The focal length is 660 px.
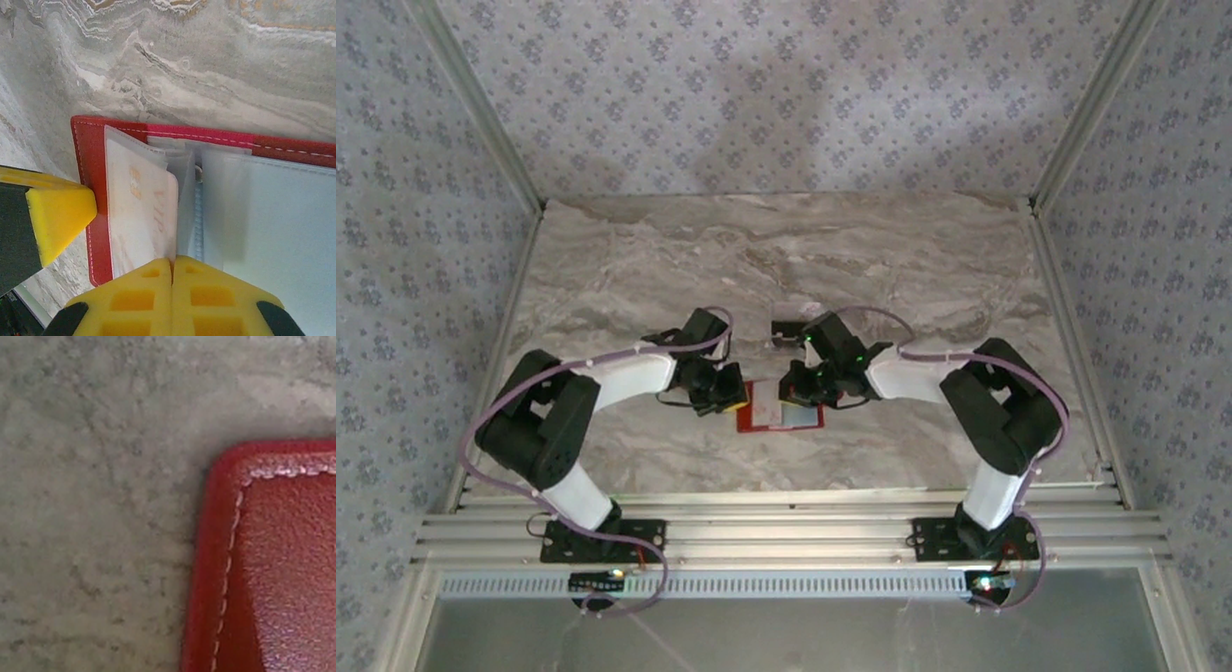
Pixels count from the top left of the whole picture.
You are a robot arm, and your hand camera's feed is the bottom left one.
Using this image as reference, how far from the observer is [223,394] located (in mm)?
70

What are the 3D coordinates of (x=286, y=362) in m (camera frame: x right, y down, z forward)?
(0.013, -0.015, 0.071)

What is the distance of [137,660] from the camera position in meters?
0.08

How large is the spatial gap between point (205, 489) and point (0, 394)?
24 mm

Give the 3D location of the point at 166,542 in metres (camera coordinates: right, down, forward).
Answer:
(0.000, 0.004, 0.075)

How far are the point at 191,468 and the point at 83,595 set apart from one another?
0.02 metres

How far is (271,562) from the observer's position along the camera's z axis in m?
0.08

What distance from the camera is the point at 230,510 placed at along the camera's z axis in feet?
0.24

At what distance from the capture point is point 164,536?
75mm

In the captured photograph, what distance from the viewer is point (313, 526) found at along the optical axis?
7.8 centimetres

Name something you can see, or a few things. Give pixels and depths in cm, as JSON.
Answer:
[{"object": "open red leather card holder", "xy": [291, 590], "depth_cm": 8.1}]

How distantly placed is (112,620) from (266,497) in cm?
2.3

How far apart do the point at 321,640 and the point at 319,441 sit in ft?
0.09

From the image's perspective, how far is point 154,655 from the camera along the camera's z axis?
8.2 cm

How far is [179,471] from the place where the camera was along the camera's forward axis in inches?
2.83
